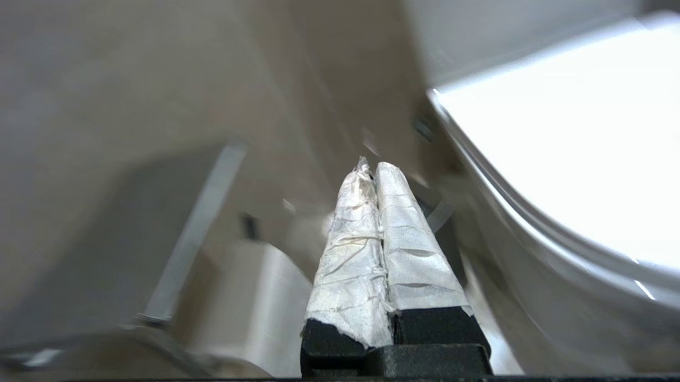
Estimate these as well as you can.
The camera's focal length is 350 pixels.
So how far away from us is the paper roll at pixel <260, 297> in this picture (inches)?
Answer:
Approx. 11.0 inches.
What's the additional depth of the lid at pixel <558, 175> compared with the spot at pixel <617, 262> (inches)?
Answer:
Approx. 3.5 inches.
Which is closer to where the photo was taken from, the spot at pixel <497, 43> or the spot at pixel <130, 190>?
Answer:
The spot at pixel <130, 190>.
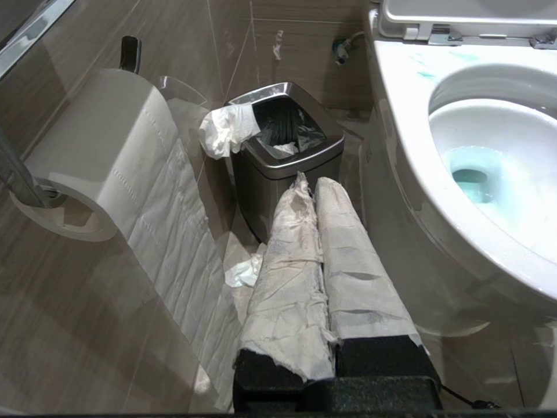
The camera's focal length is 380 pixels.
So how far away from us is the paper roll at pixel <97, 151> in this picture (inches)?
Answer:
Approx. 8.6 inches.
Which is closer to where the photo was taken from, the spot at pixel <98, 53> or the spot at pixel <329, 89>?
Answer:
The spot at pixel <98, 53>.
